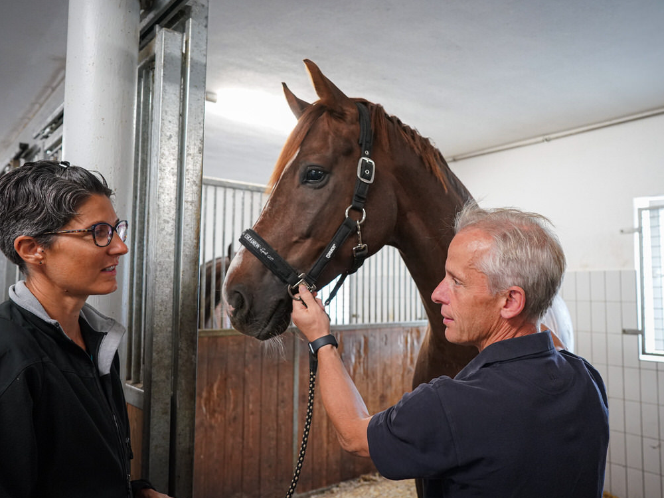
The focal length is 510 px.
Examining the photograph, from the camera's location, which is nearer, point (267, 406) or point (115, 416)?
point (115, 416)

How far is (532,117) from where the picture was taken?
402 cm

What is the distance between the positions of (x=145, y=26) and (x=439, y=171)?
1017 mm

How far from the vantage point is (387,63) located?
3087 mm

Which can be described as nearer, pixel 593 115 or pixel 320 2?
pixel 320 2

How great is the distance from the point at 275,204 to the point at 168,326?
1.51 feet

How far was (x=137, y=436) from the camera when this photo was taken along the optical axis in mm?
1548

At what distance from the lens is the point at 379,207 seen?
1.42m

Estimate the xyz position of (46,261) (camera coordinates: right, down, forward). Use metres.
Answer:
(-0.51, 0.02, 0.93)

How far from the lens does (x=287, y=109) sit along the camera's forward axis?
403cm

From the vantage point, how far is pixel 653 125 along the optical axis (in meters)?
3.74

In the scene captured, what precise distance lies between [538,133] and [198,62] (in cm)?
374

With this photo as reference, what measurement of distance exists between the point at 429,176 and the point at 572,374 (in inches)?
32.1

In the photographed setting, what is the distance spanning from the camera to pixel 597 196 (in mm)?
4085

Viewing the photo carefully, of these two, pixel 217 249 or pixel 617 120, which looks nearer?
pixel 617 120

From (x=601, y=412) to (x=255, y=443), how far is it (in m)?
3.07

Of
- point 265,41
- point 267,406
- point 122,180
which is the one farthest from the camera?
point 267,406

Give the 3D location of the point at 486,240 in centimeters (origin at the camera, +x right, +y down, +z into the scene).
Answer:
(28, -1, 89)

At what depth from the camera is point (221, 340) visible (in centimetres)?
340

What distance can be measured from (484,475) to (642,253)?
145 inches

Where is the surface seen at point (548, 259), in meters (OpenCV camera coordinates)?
(0.38, 0.02, 0.88)

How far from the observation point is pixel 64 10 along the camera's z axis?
8.61 feet

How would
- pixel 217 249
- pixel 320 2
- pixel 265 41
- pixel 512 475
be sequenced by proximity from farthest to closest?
1. pixel 217 249
2. pixel 265 41
3. pixel 320 2
4. pixel 512 475
